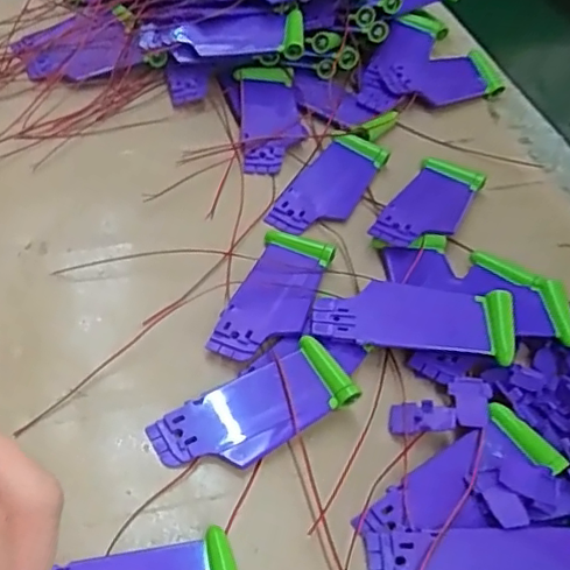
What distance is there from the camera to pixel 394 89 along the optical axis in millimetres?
461

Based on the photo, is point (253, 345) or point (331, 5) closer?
point (253, 345)

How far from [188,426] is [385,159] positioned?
0.718ft

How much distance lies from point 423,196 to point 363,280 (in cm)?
8.0

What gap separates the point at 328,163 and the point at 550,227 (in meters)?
0.132

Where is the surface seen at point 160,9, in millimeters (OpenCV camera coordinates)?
(-85, -180, 446)

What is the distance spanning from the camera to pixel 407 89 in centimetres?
46.6

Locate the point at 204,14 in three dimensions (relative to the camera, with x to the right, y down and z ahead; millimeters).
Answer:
(-56, -174, 445)

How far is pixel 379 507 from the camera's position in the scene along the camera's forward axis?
267 millimetres

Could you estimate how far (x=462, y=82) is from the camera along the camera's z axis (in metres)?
0.486

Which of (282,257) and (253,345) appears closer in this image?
(253,345)

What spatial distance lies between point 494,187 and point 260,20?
7.09 inches

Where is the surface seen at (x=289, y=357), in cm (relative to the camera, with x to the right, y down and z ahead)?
(0.1, 3.4, 30.2)

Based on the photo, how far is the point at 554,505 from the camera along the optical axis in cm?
27.7

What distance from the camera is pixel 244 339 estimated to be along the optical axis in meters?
0.308

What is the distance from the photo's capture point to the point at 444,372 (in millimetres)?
318

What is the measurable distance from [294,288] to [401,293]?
0.051 metres

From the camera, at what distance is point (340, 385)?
0.292 metres

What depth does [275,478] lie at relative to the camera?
10.71 inches

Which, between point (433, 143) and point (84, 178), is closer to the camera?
point (84, 178)

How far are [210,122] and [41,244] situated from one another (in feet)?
0.488

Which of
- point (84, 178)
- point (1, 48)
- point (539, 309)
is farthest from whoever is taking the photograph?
point (1, 48)

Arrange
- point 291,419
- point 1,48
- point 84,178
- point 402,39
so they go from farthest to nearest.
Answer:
point 402,39 > point 1,48 > point 84,178 > point 291,419
